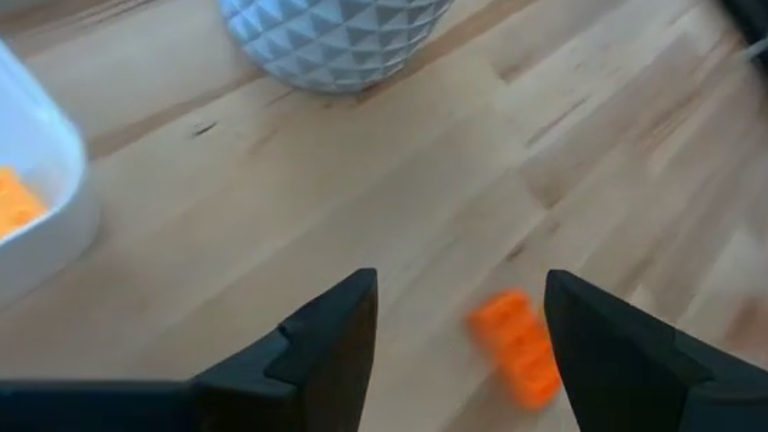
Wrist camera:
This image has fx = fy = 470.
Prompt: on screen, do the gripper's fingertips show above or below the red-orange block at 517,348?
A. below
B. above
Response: B

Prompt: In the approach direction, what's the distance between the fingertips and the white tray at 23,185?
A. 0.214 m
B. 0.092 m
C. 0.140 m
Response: B

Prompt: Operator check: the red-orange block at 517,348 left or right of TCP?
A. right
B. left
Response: A

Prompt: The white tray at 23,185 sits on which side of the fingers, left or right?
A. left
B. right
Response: A

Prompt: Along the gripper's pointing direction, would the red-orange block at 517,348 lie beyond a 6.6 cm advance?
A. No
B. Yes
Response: B

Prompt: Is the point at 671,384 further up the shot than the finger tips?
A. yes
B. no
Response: B

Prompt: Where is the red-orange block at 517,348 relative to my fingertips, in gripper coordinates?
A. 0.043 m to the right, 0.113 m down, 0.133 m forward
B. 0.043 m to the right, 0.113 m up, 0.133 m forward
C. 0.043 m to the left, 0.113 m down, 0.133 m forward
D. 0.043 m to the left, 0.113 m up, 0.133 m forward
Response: A

